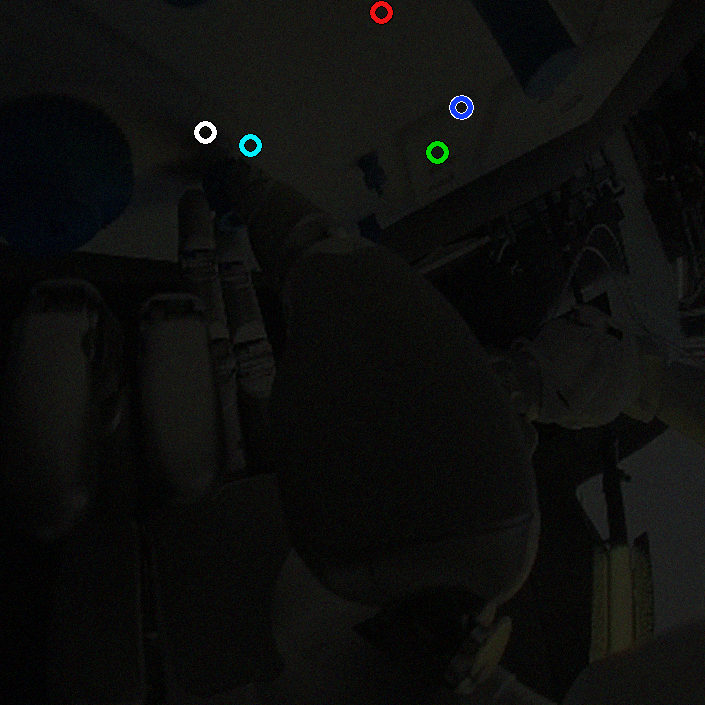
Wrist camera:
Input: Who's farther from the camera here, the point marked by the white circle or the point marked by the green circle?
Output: the point marked by the green circle
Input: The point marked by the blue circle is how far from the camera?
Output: approximately 0.144 metres
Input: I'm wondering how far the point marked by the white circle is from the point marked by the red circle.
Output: approximately 0.075 metres
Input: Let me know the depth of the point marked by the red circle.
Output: approximately 0.072 metres
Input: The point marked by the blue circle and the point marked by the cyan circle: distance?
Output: approximately 0.121 metres
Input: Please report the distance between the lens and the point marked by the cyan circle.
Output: approximately 0.112 metres
